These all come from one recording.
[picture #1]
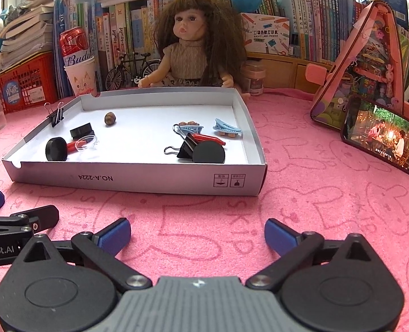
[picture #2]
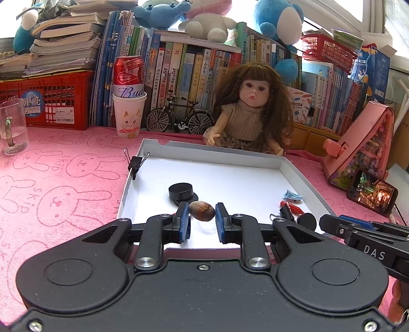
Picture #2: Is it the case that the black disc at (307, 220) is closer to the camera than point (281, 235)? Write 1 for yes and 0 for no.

0

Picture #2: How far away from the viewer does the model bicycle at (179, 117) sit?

About 48.7 centimeters.

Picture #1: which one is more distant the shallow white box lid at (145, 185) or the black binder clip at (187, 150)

The black binder clip.

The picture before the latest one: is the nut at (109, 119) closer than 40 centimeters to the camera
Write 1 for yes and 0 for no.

1

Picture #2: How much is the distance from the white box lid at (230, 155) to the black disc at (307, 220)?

About 19.4 centimeters.

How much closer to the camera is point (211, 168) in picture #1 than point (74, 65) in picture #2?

14.6 centimeters.

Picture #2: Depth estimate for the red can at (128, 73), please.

About 33.3 centimeters.

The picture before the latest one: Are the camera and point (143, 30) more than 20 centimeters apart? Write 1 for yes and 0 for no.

1

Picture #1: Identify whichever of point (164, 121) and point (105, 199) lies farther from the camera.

Point (164, 121).

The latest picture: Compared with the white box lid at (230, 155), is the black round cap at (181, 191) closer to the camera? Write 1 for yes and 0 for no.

1

